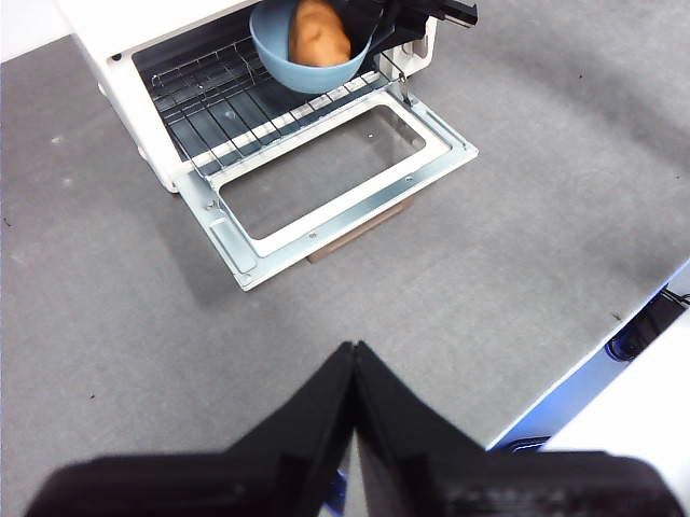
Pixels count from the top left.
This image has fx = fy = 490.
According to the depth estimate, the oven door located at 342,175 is 22.7 inches from the camera.
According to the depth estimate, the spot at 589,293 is 19.4 inches from the camera.
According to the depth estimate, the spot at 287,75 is 19.0 inches from the camera.
